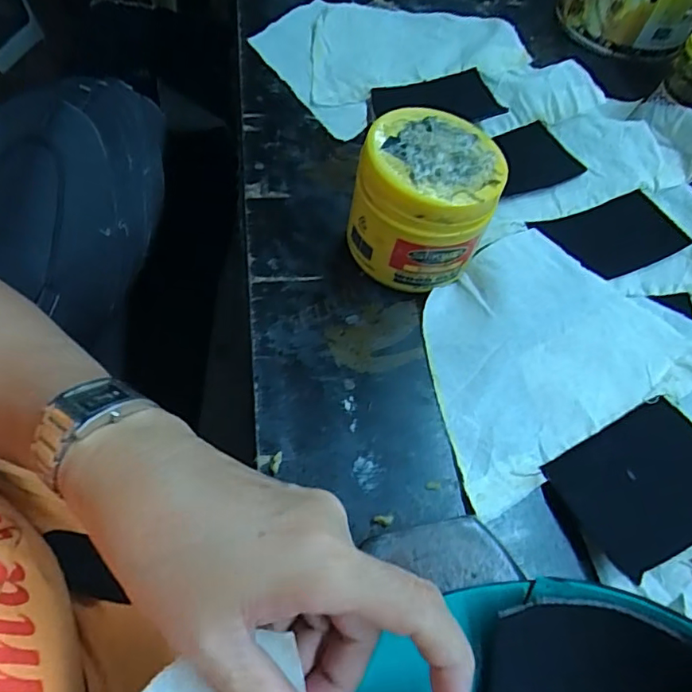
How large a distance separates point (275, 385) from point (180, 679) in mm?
177

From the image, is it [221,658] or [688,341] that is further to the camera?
[688,341]

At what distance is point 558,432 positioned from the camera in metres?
0.355

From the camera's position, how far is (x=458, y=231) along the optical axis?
0.342 metres

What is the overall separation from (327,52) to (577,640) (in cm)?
52.0

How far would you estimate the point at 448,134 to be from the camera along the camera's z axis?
0.348 metres

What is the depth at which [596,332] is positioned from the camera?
0.385 metres

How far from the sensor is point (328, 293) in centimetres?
39.6

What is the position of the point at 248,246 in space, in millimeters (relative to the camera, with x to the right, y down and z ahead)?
(-73, -75, 409)

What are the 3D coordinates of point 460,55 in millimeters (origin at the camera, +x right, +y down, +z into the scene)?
(103, -261, 491)

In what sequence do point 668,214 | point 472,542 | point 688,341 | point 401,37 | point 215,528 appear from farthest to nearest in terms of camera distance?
point 401,37, point 668,214, point 688,341, point 472,542, point 215,528

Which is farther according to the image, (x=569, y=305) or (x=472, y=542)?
(x=569, y=305)

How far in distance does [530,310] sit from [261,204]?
222 millimetres

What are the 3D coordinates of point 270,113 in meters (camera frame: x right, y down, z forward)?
(-0.067, -0.207, 0.486)

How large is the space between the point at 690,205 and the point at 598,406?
19.1 cm

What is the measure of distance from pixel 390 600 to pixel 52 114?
50.5 cm

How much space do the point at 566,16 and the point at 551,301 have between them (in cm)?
36.6

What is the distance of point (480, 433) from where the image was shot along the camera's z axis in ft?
1.150

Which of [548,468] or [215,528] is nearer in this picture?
[215,528]

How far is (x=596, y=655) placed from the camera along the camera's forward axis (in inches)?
9.49

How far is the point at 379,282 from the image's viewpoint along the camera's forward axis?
398 millimetres

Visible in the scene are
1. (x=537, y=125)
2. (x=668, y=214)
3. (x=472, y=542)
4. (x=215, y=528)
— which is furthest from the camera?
(x=537, y=125)

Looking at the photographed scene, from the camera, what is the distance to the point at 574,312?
0.387 metres
